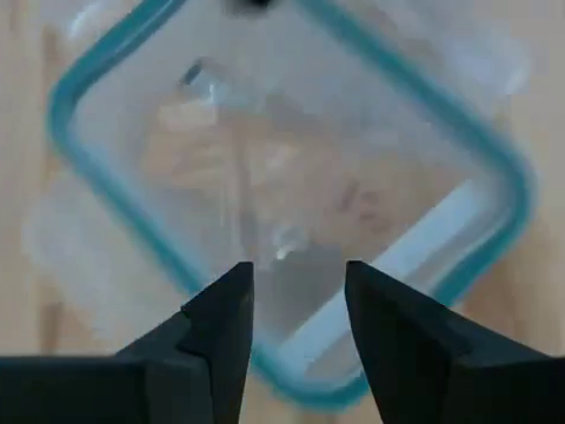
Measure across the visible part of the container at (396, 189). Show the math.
True span ≈ 20.3 cm
Edge pixels: (145, 302), (400, 46)
Span in the image = √((400 - 145)² + (302 - 46)²) = 361 px
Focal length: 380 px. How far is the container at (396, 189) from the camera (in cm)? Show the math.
Depth = focal length × true span / span in the image = 380 × 20.3 / 361 = 21.4 cm
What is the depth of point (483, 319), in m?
0.185
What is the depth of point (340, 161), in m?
0.207
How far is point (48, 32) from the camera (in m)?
0.238
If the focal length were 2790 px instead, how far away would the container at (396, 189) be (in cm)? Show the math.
Depth = focal length × true span / span in the image = 2790 × 20.3 / 361 = 156.9 cm
